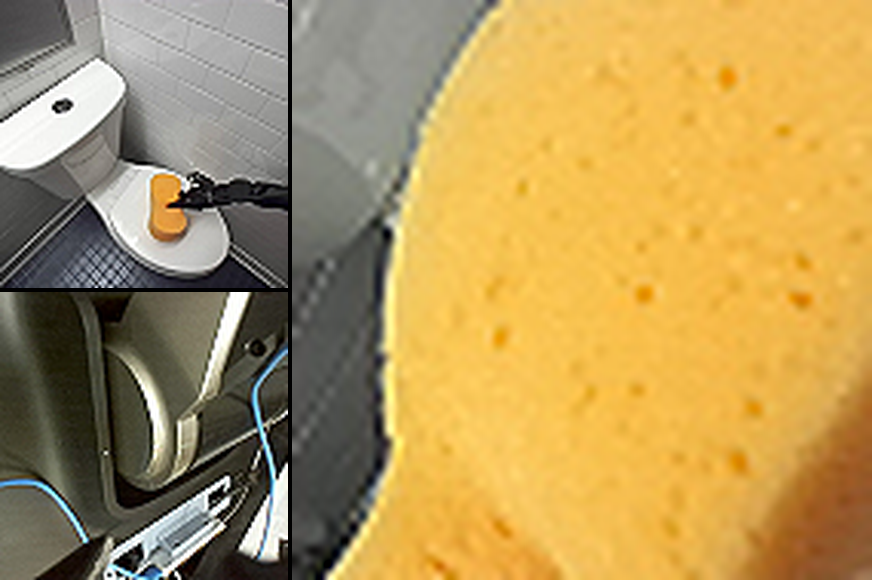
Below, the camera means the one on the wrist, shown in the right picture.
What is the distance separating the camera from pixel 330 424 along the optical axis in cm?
86.5

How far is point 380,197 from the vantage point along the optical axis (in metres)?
0.418

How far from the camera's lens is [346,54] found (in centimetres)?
34.4

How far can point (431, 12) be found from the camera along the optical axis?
1.166 ft

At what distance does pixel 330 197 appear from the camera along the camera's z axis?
1.320 feet

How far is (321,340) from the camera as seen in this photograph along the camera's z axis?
764mm

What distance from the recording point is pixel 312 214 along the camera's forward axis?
0.407 meters

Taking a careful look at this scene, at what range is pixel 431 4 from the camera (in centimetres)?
35.3
